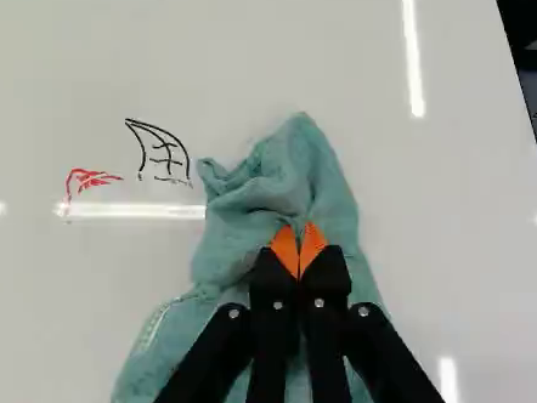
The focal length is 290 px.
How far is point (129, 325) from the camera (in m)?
0.201
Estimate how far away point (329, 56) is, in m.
0.269
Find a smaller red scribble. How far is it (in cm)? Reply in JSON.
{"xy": [89, 180], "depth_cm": 22.8}
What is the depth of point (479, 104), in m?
0.263
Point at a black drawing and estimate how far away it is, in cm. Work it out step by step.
Location: (162, 153)
Edge pixels: (157, 126), (157, 180)
Apparent size = 180 - 126 = 54 px
Physical size: about 4.6 cm
Distance = focal length * physical size / apparent size = 290 * 4.6 / 54 = 24.7 cm
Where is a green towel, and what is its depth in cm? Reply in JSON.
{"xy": [154, 373], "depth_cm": 18.9}
